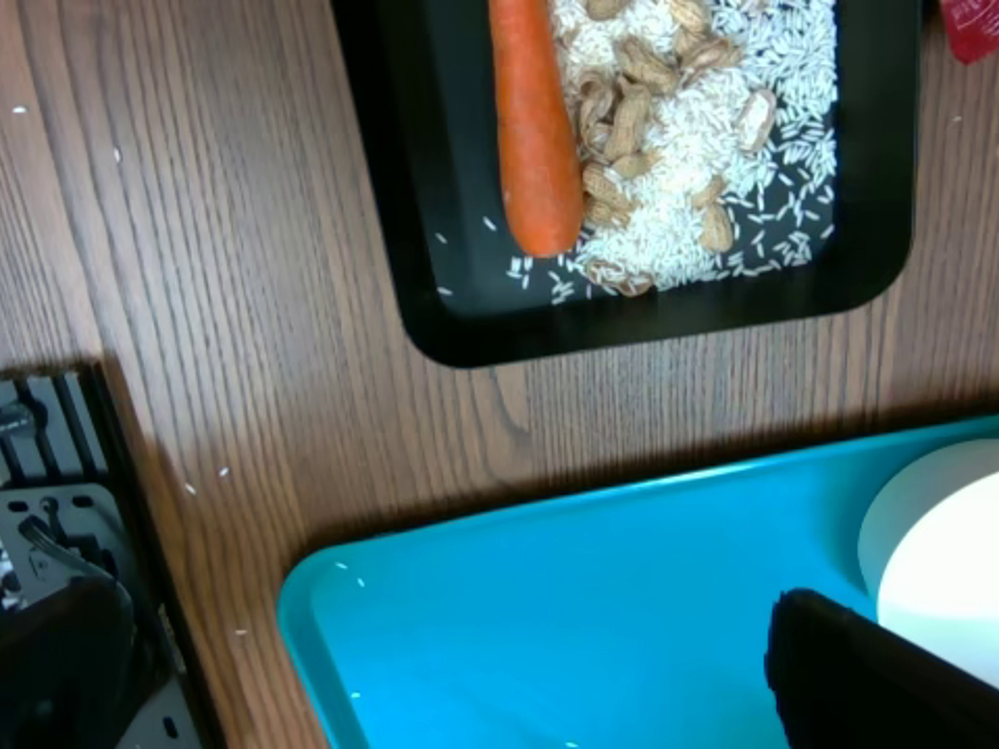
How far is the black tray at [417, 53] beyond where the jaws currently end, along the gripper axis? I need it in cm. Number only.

22.4

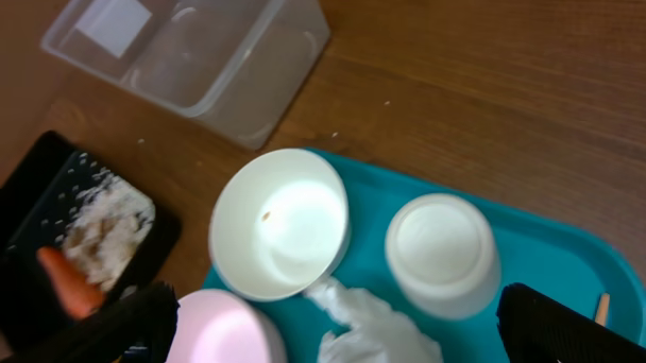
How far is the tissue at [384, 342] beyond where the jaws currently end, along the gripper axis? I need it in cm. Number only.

7.8

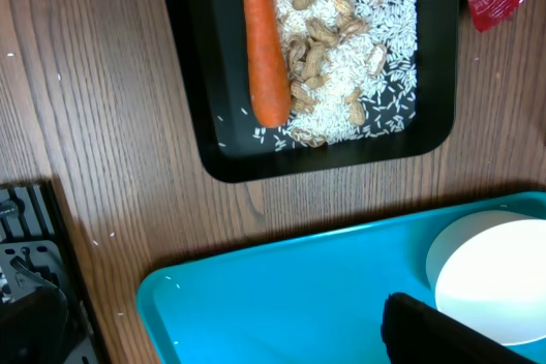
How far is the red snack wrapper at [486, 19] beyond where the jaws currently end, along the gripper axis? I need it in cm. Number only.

17.7

